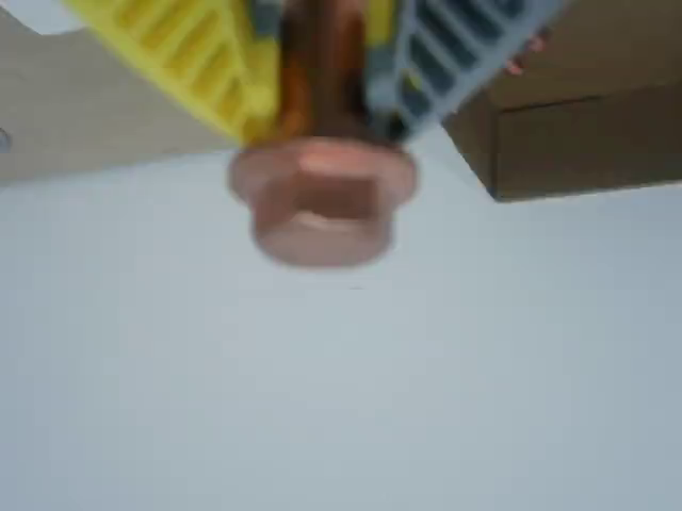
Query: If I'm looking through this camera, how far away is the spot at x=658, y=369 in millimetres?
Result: 334 millimeters
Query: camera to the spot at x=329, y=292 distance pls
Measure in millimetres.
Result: 356 millimeters
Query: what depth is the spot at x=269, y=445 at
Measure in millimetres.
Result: 354 millimeters
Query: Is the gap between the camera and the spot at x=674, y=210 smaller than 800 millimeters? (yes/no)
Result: Yes
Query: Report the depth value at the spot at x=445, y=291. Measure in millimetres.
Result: 348 millimeters
